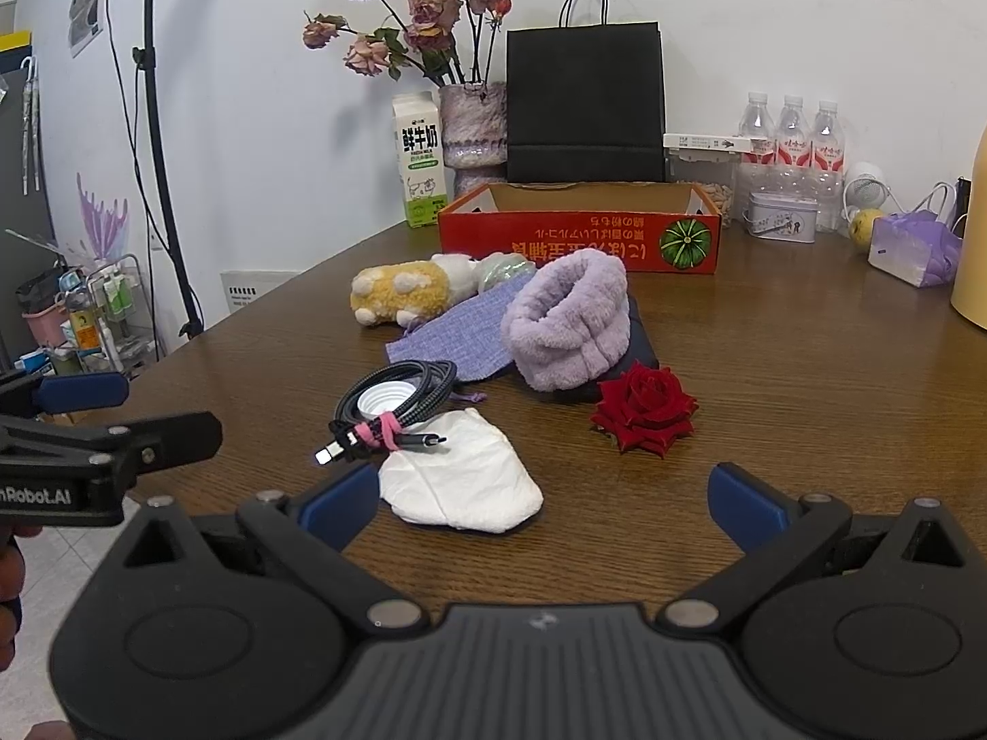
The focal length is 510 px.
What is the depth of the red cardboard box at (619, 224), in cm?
58.4
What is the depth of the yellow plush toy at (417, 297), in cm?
45.9
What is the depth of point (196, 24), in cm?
93.6
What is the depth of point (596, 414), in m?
0.326
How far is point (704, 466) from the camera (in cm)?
27.3
